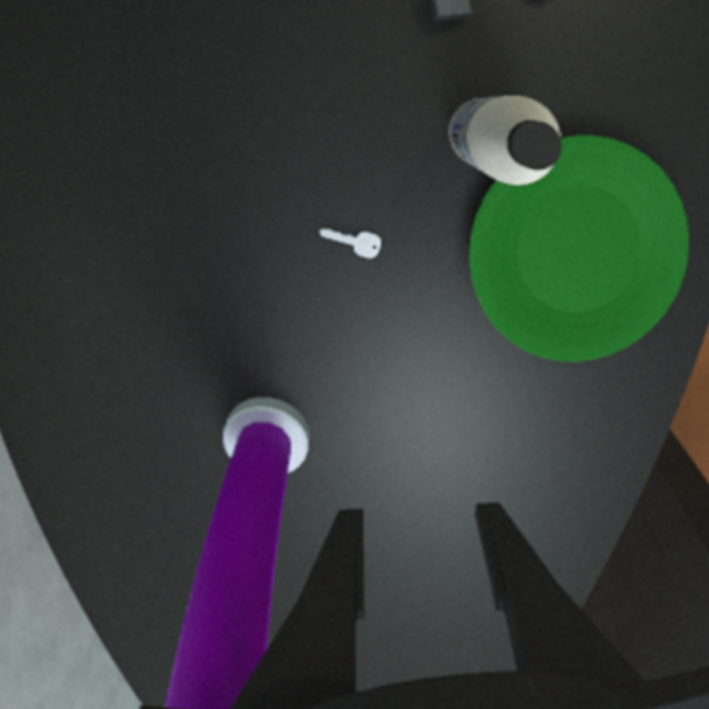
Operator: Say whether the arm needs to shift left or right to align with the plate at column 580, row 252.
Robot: Right.
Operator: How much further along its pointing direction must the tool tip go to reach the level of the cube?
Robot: About 0.324 metres.
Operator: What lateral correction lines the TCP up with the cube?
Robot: Right by 0.052 metres.
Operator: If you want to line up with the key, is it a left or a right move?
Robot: Left.
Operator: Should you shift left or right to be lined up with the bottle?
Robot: Right.
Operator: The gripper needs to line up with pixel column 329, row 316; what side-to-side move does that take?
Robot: Left by 0.048 metres.
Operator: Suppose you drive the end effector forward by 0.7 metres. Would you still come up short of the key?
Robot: No.
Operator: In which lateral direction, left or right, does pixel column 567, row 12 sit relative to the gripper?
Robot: Right.
